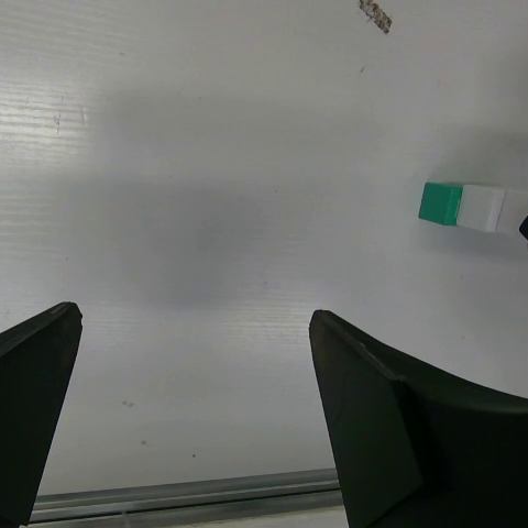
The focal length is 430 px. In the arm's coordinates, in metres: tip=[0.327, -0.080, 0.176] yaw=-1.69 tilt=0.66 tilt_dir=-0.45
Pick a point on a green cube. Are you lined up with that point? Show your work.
Green cube: at (441, 200)
Spot straight below the gripper: (145, 233)
Offset right in the picture ≈ 0.224 m
Offset up in the picture ≈ 0.022 m
Picture right, in the arm's axes = (cos(yaw), sin(yaw)) = (cos(-1.69), sin(-1.69)) = (-0.119, -0.993)
Picture up, in the arm's axes = (-sin(yaw), cos(yaw)) = (0.993, -0.119)
Move = offset right · picture right + offset up · picture up = 0.224 · (-0.119, -0.993) + 0.022 · (0.993, -0.119) = (-0.005, -0.225) m
Goal = tip + move = (0.327, -0.080) + (-0.005, -0.225) = (0.322, -0.305) m
Length of the move = √((-0.005)² + (-0.225)²) = 0.225 m
Lined up (within 0.02 m)? 0.225 ≥ 0.02, so no
